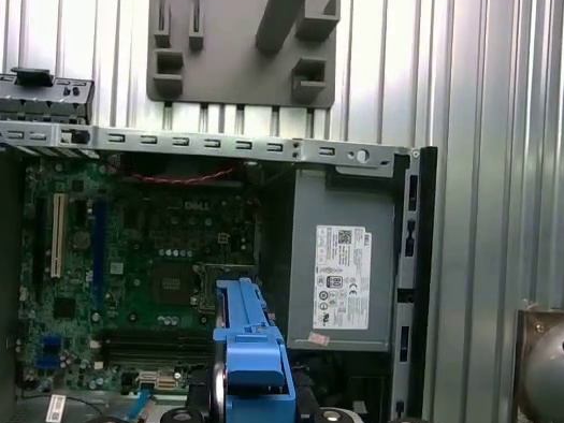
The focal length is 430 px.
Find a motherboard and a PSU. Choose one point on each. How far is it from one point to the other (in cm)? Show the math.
Motherboard: at (148, 254), depth ≈ 44.9 cm
PSU: at (341, 265), depth ≈ 31.9 cm
Offset across the image ≈ 16.7 cm
Depth offset = 44.9 - 31.9 = 13.0 cm
Total distance = √(offset across the image² + depth offset²) = √(16.7² + 13.0²) = 21.2 cm
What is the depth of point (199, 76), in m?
0.463
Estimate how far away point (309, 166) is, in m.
0.313
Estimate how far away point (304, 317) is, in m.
0.318
